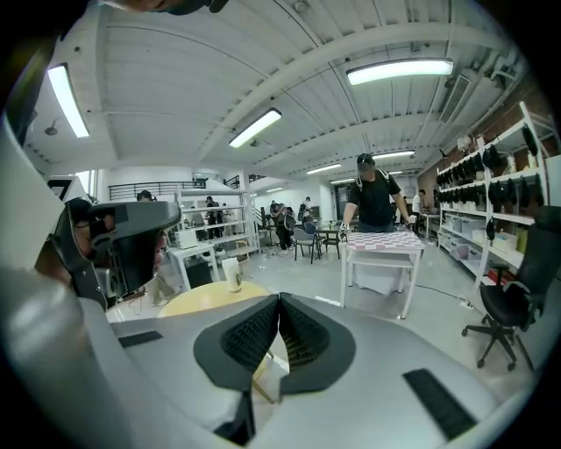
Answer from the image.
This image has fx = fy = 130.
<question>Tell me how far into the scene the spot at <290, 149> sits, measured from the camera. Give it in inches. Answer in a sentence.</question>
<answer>The distance between the lens and the spot at <290, 149> is 129.0in.</answer>
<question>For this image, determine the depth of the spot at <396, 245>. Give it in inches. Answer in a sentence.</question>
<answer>Measured from the camera, the spot at <396, 245> is 39.5in away.</answer>
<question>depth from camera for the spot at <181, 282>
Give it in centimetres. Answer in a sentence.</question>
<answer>The z-distance from the camera to the spot at <181, 282> is 216.9cm.</answer>
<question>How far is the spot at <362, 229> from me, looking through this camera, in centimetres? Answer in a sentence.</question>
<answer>From where the picture was taken, the spot at <362, 229> is about 163.8cm away.</answer>
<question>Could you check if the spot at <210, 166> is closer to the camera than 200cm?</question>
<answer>no</answer>
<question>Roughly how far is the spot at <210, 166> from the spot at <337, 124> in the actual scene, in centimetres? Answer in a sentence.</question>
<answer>As the crow flies, the spot at <210, 166> to the spot at <337, 124> is 332.0cm.</answer>
